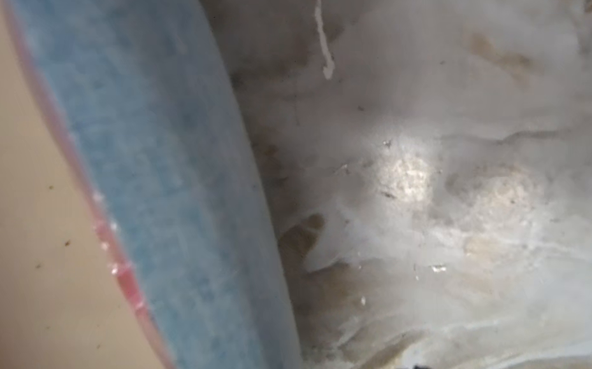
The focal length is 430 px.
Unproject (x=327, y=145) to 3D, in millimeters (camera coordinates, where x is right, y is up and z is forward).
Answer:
(9, 9, 112)

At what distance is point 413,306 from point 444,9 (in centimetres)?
8.3

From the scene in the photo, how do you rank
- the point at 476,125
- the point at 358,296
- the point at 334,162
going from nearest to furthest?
the point at 476,125
the point at 334,162
the point at 358,296

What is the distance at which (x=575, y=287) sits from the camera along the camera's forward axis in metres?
0.105

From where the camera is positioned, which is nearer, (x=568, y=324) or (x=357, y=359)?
(x=568, y=324)

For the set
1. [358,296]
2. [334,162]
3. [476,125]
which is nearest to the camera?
[476,125]

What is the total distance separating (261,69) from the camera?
10.9 centimetres

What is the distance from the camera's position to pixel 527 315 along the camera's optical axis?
4.56 inches

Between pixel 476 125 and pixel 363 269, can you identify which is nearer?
pixel 476 125

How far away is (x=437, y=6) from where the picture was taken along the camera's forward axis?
85 mm

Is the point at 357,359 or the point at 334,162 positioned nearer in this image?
the point at 334,162

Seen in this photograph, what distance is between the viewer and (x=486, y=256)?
4.37 inches

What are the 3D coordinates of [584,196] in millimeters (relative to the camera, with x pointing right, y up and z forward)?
(70, -3, 92)

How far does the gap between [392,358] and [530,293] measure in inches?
2.08

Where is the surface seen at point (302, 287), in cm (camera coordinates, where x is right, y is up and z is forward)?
(0.4, -3.0, 14.2)

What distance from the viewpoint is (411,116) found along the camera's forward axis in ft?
0.326

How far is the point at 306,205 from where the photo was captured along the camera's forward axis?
0.410ft

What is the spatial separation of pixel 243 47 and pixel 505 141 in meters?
0.066

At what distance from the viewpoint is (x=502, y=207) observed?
0.334ft

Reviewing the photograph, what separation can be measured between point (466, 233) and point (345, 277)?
0.133 ft

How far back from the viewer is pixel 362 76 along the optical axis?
0.099 meters

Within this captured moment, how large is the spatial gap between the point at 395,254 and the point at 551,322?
0.163 ft
